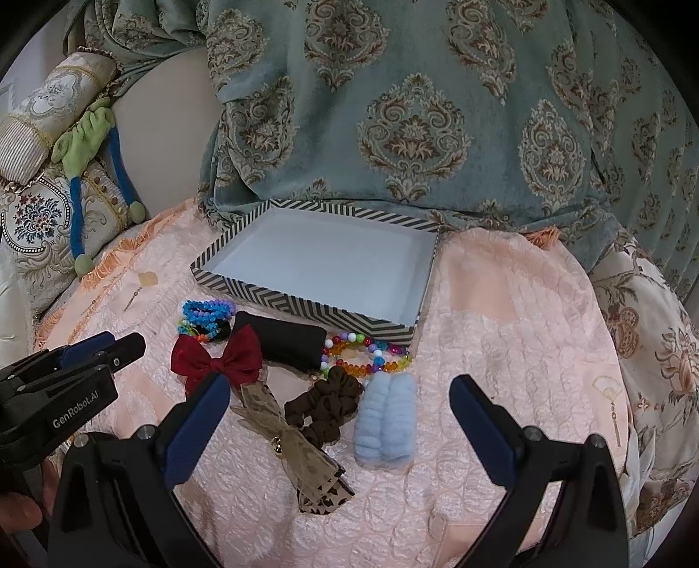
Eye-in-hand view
How far is the surface at x=130, y=150 from where the picture was taken? Round it. -> 56 cm
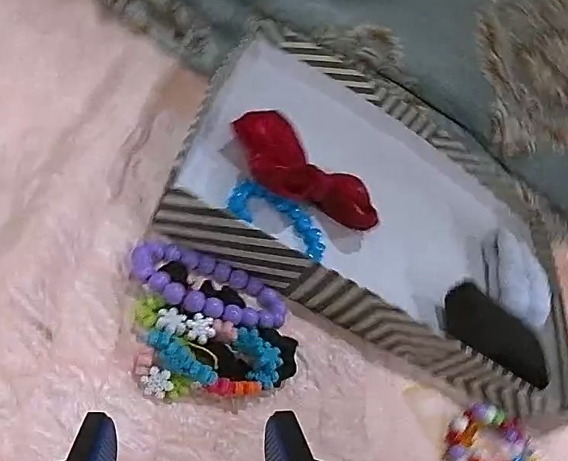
How far is the surface at x=392, y=102 from where the picture was taken? Round it. -> 40 cm
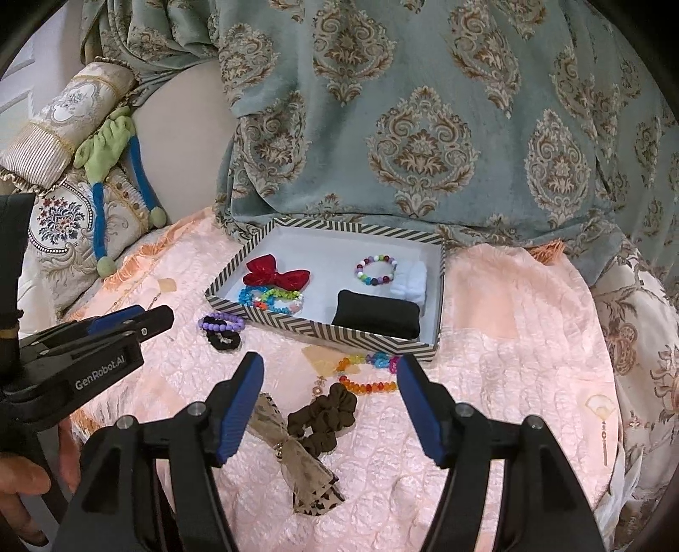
How far is the surface at x=149, y=417 from where the picture was taken? Round it. -> 24 cm
